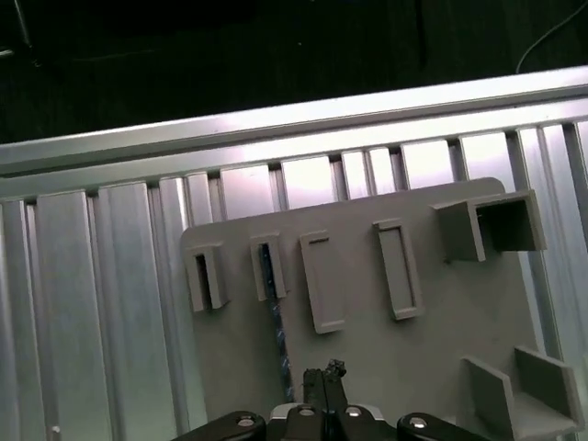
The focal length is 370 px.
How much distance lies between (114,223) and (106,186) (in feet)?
0.08

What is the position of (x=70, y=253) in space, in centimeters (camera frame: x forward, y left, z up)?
(22.7, 14.0, -1.7)

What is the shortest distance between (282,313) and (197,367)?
2.45 inches

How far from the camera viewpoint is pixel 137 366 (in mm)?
224

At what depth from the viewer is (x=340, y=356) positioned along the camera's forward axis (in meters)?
0.22

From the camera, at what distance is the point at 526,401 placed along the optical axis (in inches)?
8.24

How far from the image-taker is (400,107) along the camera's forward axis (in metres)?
0.24

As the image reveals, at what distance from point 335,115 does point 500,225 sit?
0.399ft

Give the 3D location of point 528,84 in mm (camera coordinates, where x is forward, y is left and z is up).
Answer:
(241, -158, 95)

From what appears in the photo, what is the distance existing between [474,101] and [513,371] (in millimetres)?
174

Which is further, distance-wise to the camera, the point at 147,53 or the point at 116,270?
the point at 147,53

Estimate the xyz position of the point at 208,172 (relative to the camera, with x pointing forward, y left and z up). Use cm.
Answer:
(23.4, 5.4, 3.4)

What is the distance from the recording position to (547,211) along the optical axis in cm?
23.7

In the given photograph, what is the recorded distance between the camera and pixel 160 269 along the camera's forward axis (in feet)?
0.75

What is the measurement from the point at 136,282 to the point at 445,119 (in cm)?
22.4

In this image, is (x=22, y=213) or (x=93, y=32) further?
(x=93, y=32)

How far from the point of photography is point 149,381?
8.82 inches

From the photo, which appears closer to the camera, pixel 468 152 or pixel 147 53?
pixel 468 152

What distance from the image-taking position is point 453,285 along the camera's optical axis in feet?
0.74

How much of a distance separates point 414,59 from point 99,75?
3.032 feet

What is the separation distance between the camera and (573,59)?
1.10 metres
